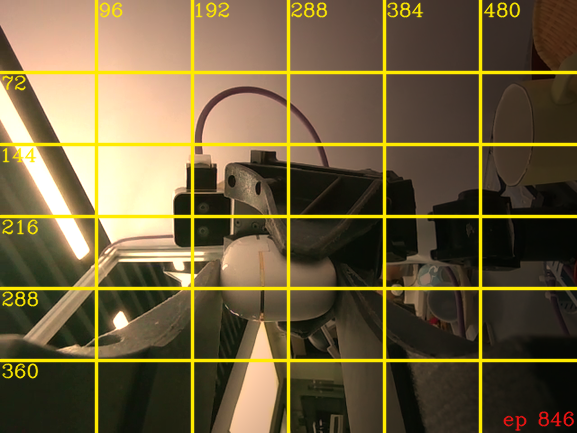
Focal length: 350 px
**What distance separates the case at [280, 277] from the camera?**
About 4.8 inches

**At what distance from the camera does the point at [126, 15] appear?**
About 24.8 inches

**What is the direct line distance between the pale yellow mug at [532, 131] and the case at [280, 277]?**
About 9.4 inches

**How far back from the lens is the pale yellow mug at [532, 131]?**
About 10.0 inches

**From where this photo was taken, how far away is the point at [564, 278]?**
About 16.9 inches

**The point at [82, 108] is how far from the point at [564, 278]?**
About 35.1 inches

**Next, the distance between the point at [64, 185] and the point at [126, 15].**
About 73.2 inches

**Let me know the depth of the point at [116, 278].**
About 104.8 inches

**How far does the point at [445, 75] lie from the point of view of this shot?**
About 24.0 inches

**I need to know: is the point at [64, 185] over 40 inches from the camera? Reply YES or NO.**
YES

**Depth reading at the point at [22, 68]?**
About 28.5 inches

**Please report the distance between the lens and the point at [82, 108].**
About 29.2 inches

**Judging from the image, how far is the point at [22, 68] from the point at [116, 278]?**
About 87.3 inches

